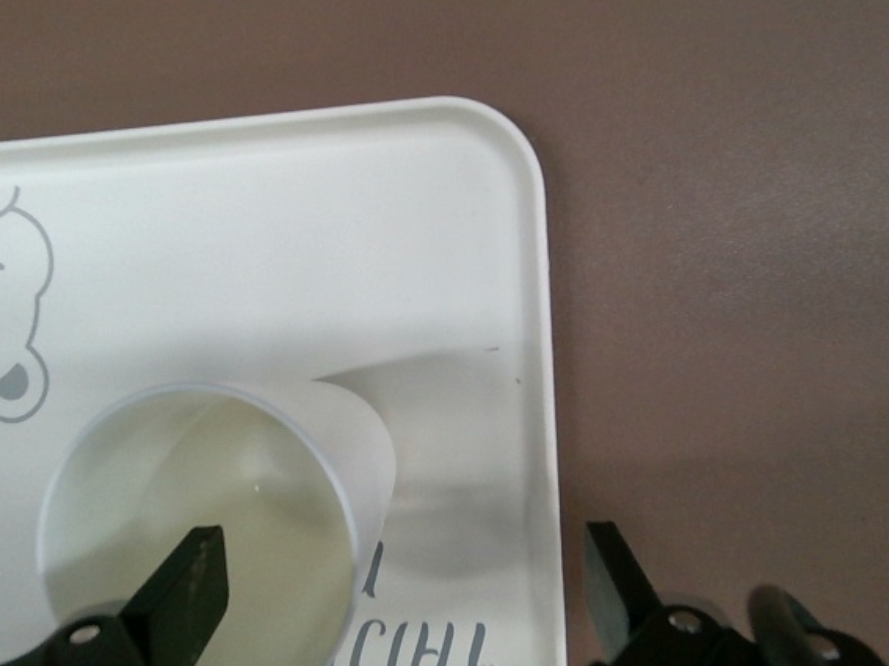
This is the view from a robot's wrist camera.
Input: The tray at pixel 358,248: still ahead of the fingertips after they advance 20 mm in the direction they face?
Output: yes
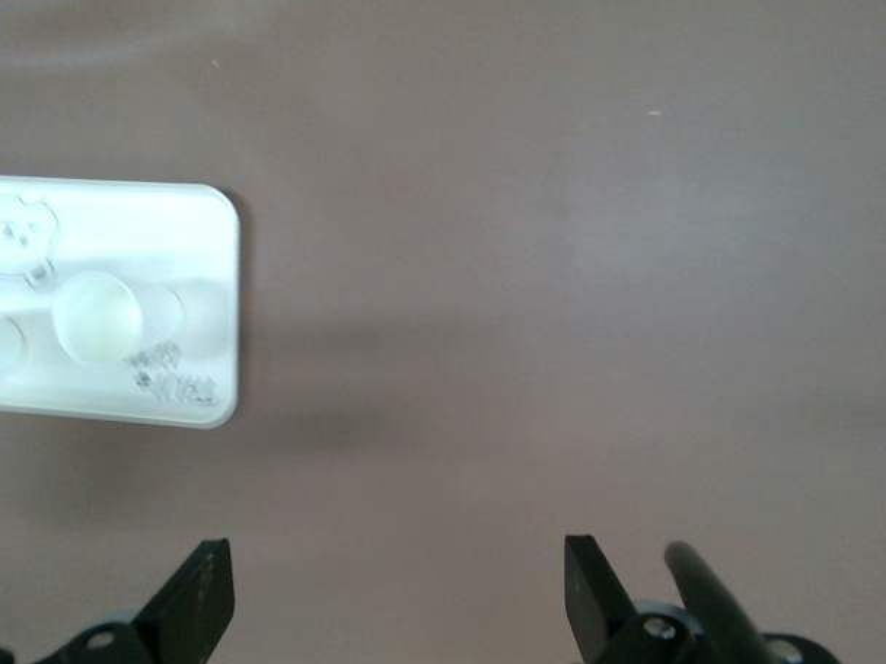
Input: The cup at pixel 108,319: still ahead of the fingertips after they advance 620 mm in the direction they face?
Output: no
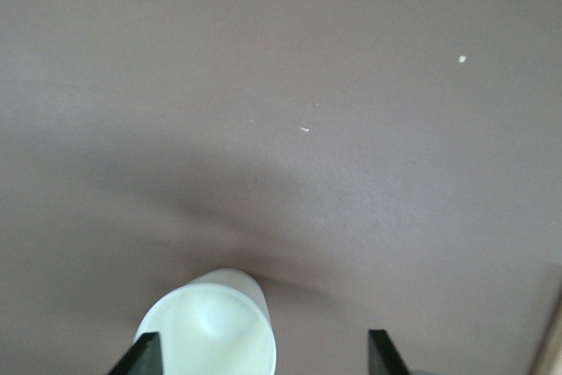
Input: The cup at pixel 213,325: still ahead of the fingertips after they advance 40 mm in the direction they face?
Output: yes
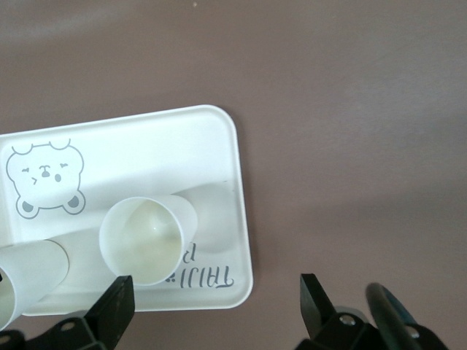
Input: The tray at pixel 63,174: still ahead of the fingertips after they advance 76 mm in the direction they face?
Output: yes
